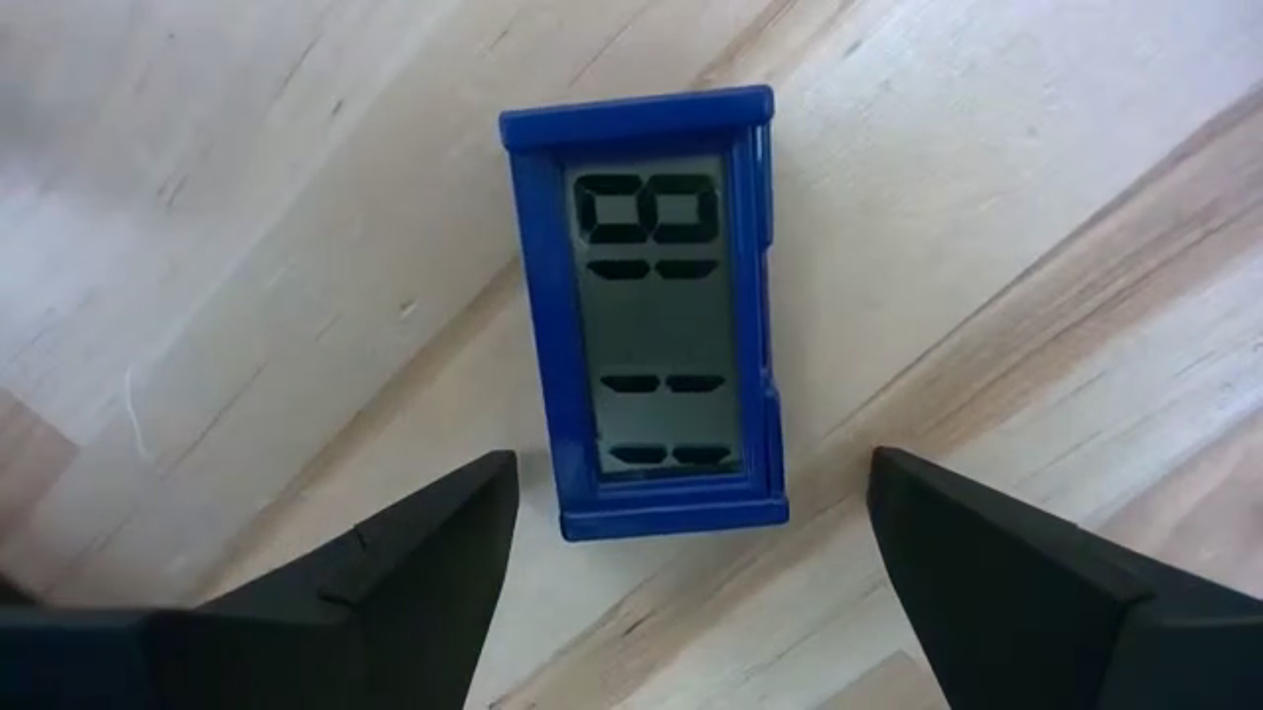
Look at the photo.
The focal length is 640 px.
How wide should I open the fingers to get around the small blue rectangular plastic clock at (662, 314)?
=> Looks like 32 mm.
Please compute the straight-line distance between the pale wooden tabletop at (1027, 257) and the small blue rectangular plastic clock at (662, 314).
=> Estimated: 57 mm.
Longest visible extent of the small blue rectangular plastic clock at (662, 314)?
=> 60 mm, roughly.
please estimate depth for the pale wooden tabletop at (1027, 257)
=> The pale wooden tabletop at (1027, 257) sits about 96 mm away.
